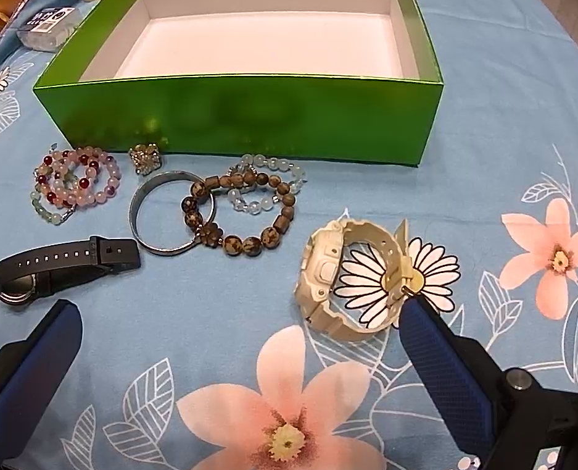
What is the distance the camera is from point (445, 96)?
0.935 feet

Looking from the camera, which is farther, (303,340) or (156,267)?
(156,267)

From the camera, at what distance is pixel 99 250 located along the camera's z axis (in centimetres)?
21.3

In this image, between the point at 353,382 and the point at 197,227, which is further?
the point at 197,227

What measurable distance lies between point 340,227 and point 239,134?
3.78 inches

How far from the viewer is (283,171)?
0.257 metres

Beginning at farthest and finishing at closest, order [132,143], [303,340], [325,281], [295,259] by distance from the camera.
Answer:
[132,143]
[295,259]
[303,340]
[325,281]

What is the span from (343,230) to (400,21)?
21.4cm

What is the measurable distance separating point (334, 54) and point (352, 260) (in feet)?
0.639

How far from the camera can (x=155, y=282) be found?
222 millimetres

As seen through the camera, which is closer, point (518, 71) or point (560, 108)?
point (560, 108)

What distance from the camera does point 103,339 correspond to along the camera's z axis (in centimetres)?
20.5

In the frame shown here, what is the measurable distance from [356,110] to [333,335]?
0.416 feet

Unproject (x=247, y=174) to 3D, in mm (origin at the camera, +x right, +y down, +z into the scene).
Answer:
(-26, -39, 241)

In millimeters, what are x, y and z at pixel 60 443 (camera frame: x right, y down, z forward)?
(-130, 131, 172)

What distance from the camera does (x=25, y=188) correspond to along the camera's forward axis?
26.2 centimetres

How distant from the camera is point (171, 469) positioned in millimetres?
169

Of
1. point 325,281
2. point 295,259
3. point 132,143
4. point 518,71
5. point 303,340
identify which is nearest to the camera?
point 325,281

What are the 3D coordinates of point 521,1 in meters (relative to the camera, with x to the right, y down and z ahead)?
(0.327, -0.294, 0.367)

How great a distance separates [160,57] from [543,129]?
36.3 cm

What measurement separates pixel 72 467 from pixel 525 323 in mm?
281

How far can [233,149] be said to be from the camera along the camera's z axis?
0.257 m

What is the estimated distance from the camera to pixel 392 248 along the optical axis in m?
0.209
